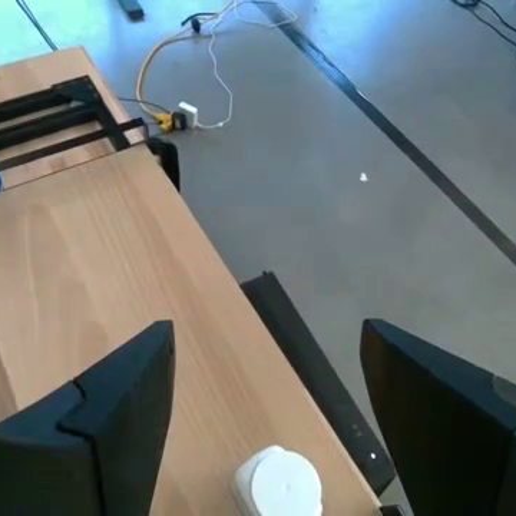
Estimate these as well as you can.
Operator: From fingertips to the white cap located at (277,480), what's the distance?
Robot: Around 0.173 meters
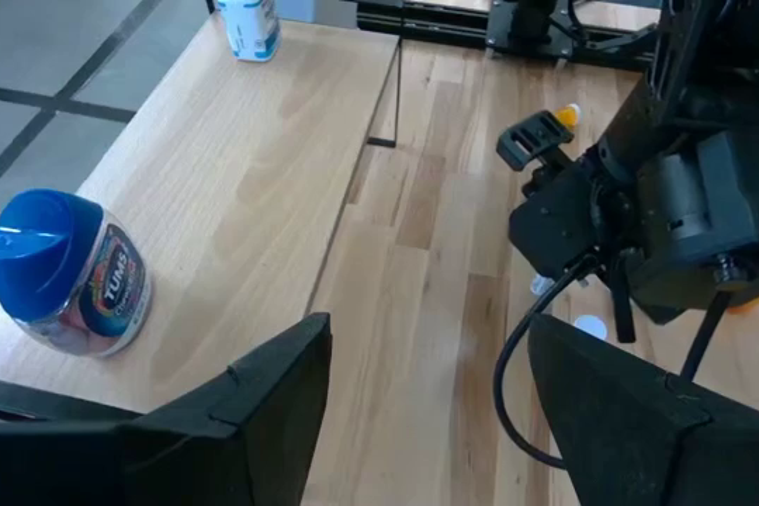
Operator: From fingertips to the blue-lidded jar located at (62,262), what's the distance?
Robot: Around 0.194 meters
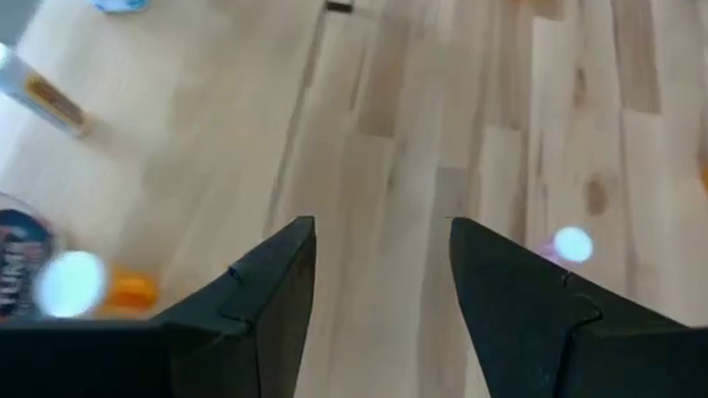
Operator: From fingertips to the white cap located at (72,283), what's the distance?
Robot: Around 0.143 meters
